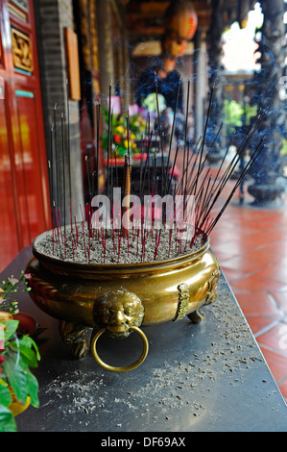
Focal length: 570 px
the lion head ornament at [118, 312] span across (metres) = 0.091
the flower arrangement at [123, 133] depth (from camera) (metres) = 3.545
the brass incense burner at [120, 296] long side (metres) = 0.385
